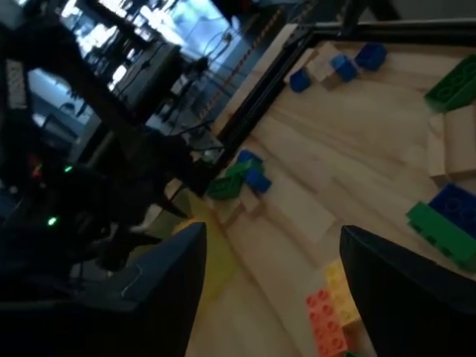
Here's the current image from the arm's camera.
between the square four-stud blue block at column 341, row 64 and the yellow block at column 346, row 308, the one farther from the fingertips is the square four-stud blue block.
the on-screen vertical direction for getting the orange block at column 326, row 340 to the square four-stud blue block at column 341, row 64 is up
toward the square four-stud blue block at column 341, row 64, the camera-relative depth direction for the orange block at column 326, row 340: farther
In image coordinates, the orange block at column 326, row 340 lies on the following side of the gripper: right.
